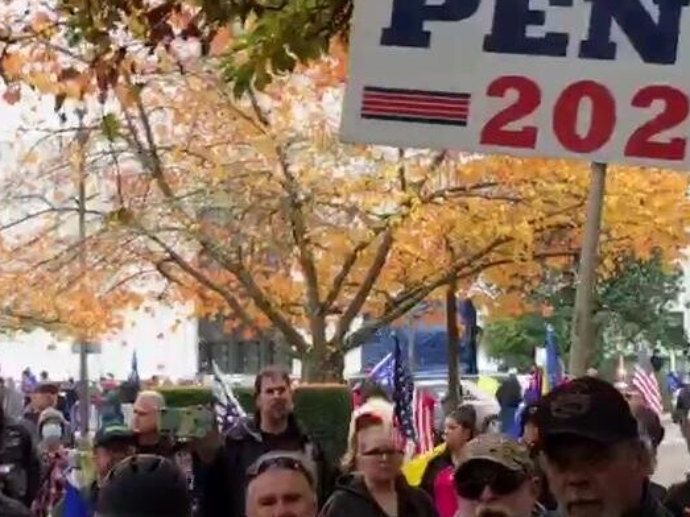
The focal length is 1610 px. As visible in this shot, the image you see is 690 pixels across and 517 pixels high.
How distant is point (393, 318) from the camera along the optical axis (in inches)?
929

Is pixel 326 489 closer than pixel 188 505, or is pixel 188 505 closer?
pixel 188 505

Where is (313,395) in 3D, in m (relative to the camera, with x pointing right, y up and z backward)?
(-0.43, -1.85, -21.82)

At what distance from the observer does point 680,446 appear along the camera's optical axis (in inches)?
1363

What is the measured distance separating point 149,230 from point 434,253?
13.7 ft

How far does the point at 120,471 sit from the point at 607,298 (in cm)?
4775

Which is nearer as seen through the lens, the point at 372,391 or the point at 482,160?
the point at 372,391

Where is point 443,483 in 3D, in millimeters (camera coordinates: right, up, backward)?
(496, -1127, -8079)

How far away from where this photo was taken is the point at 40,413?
17.1 m

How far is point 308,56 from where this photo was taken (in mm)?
6816

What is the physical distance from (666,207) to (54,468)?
40.5 feet

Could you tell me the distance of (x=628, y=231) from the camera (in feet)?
70.4

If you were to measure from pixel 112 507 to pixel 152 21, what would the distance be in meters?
3.37

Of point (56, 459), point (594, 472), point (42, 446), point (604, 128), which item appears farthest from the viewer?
point (42, 446)

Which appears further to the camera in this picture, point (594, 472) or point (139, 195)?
point (139, 195)

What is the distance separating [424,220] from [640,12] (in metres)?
16.3

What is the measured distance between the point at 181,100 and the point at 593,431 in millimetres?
18050

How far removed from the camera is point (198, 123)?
2117 cm

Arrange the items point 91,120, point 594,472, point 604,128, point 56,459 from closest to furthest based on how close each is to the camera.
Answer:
1. point 594,472
2. point 604,128
3. point 56,459
4. point 91,120

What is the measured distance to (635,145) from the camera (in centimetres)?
447

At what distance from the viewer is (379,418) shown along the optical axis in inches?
264

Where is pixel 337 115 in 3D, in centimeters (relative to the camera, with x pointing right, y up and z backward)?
(-10, 186, -2086)

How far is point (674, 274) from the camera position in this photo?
5385 cm
